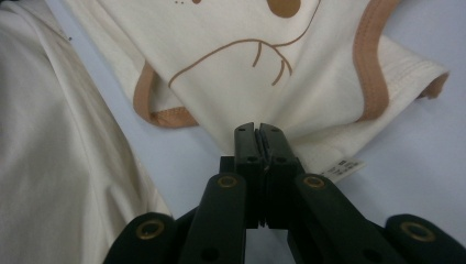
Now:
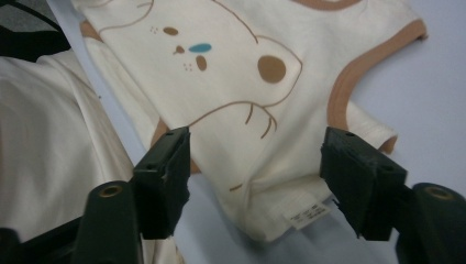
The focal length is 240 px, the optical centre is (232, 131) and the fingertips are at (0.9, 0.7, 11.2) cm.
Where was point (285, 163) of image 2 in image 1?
[303, 113]
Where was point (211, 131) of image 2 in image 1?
[210, 77]
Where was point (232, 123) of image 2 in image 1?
[236, 67]
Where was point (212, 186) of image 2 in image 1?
[215, 140]
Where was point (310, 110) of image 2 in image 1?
[333, 47]
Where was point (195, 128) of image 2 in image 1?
[190, 74]
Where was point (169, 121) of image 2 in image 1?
[158, 65]
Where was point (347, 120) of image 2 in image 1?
[380, 59]
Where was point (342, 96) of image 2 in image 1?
[372, 30]
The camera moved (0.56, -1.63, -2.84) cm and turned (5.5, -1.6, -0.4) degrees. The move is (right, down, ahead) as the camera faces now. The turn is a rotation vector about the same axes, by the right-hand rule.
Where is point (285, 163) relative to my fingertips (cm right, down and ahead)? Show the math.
Same point in image 1: (303, 113)
Lens distortion: small
Without the rotation = (303, 113) rotated by (-5.5, 1.6, 0.4) degrees = (310, 137)
Parallax in y = 137 - 163 = -26 px
Pixels from centre = 137 - 131 = 6 px
Depth = (focal length * move down - pixels from centre * move ahead) / parallax = (240 * (-1.63) - 6 * (-2.84)) / (-26) = (-391.2 - (-17.04)) / (-26) = -374.16 / (-26) = 14.4 cm
Right of the camera = (x - centre x) * depth / focal length = (285 - 232) * 14.4 / 240 = 3.2 cm
Down from the camera = (y - centre y) * depth / focal length = (163 - 131) * 14.4 / 240 = 1.9 cm
From the fingertips = (right, down, depth) - fingertips = (3.2, 1.9, 14.4) - (0.9, 0.7, 11.2) = (2.3, 1.2, 3.2) cm
Would the fingertips close on that exact spot? no
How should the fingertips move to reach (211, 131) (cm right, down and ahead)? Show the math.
Same point in image 1: (210, 77)
Lens distortion: small
Without the rotation = (210, 77) rotated by (-5.5, 1.6, 0.4) degrees = (217, 101)
Parallax in y = 101 - 131 = -30 px
Pixels from centre = 101 - 131 = -30 px
Depth = (focal length * move down - pixels from centre * move ahead) / parallax = (240 * (-1.63) - (-30) * (-2.84)) / (-30) = (-391.2 - 85.2) / (-30) = -476.4 / (-30) = 15.9 cm
Right of the camera = (x - centre x) * depth / focal length = (211 - 232) * 15.9 / 240 = -1.4 cm
Down from the camera = (y - centre y) * depth / focal length = (131 - 131) * 15.9 / 240 = 0.0 cm
From the fingertips = (right, down, depth) - fingertips = (-1.4, 0.0, 15.9) - (0.9, 0.7, 11.2) = (-2.3, -0.7, 4.7) cm
Would the fingertips close on that exact spot? no
